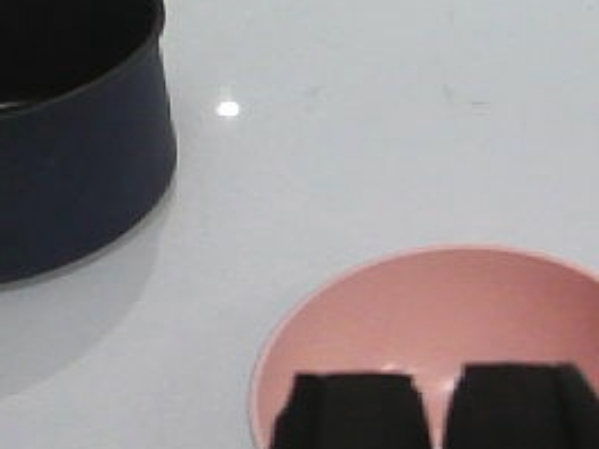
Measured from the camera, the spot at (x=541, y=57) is 62.4 centimetres away.
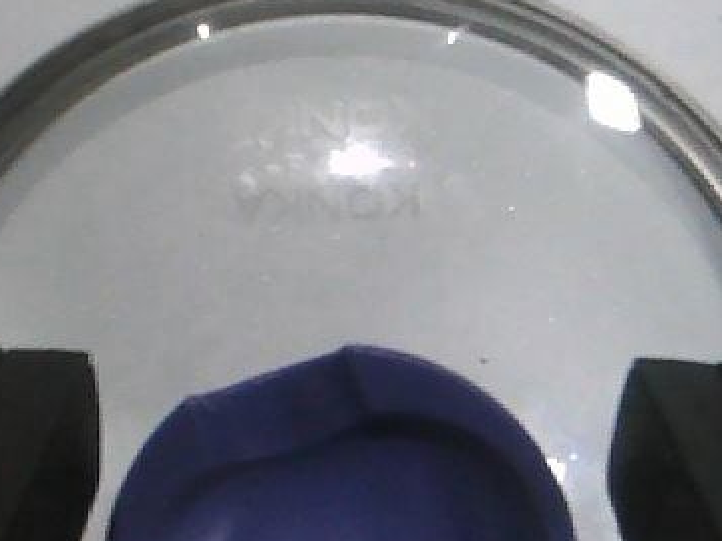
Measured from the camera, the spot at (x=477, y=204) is 18.1 centimetres away.
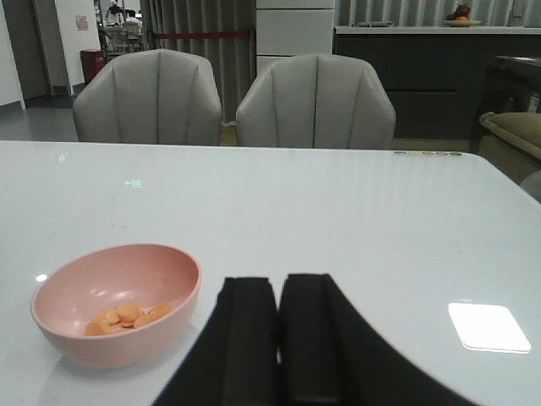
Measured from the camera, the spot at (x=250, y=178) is 74.6 centimetres away.
